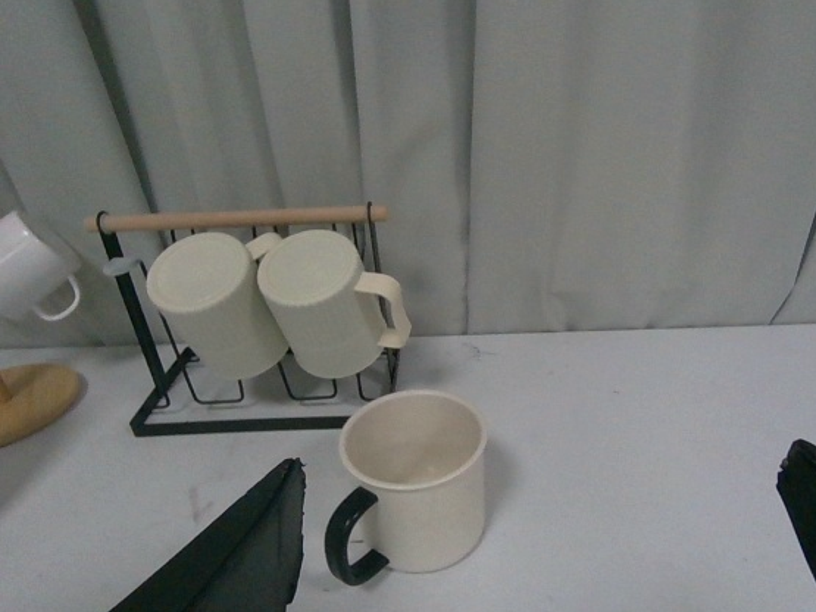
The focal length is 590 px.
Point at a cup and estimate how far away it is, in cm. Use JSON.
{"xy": [413, 445], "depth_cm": 43.6}
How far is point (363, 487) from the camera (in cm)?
34.2
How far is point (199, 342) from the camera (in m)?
0.434
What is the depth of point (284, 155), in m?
0.499
